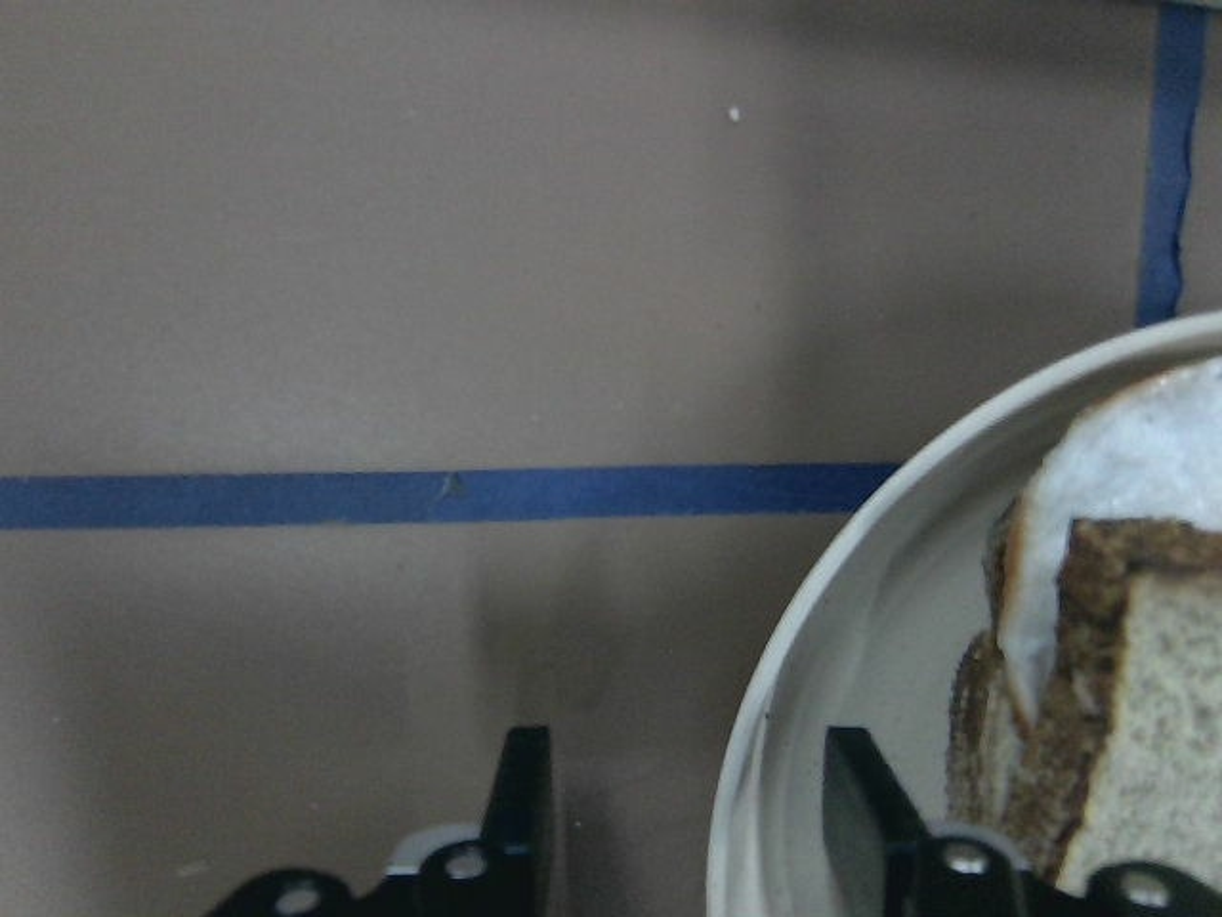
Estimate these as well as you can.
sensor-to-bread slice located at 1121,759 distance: 136 mm
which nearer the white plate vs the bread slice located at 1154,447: the bread slice
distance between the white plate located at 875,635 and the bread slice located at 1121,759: 51 mm
